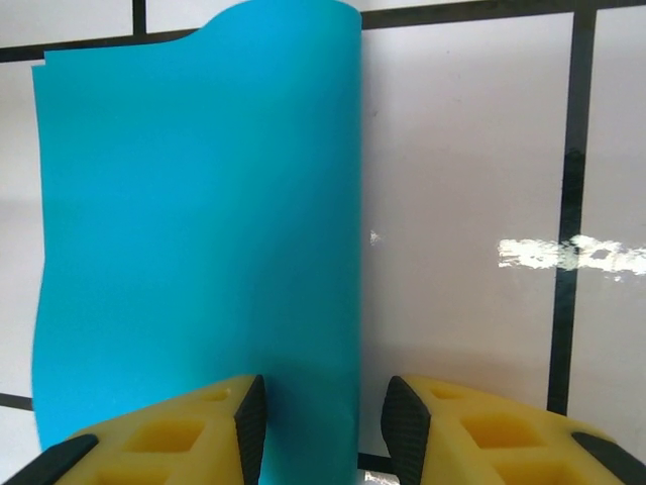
Between the point at (94,361) and the point at (542,391), the more distant from the lens is the point at (94,361).
Depth comparison of the point at (21,251) and the point at (350,321): the farther is the point at (21,251).
Along the camera's viewing axis, the point at (83,288) is 0.106 m out.
The camera sees the point at (34,274) at a depth of 0.112 m.
A string stretched from the point at (83,288) to the point at (94,361) would measure 0.020 m.
From the point at (542,391) to the point at (350,321) it is 0.042 m.
